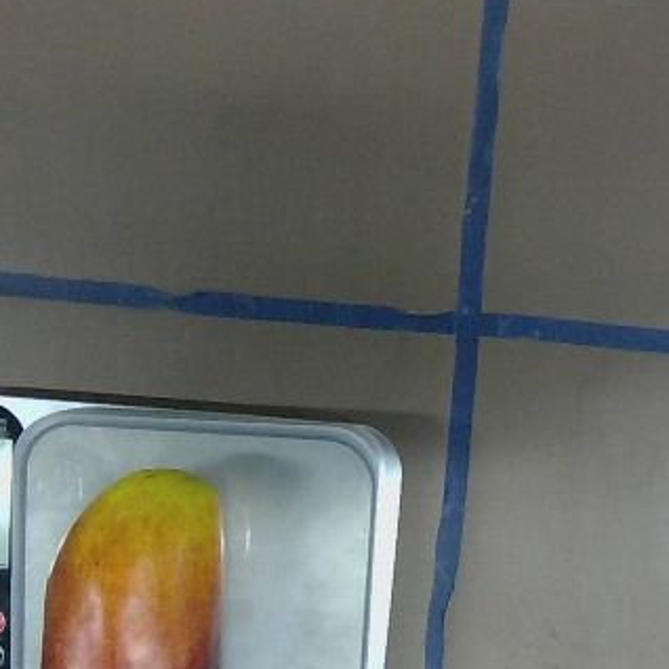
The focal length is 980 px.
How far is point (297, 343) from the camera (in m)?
0.415
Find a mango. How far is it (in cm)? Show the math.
Pixel: (133, 583)
Edges: (44, 628), (216, 634)
Size in pixels = sqrt((216 - 44)**2 + (634 - 628)**2) = 172 px
True size ~ 5.8 cm
Distance from the camera = focal length * true size / size in pixels = 980 * 5.8 / 172 = 33.0 cm
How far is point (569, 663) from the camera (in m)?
0.431
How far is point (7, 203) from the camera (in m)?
0.408
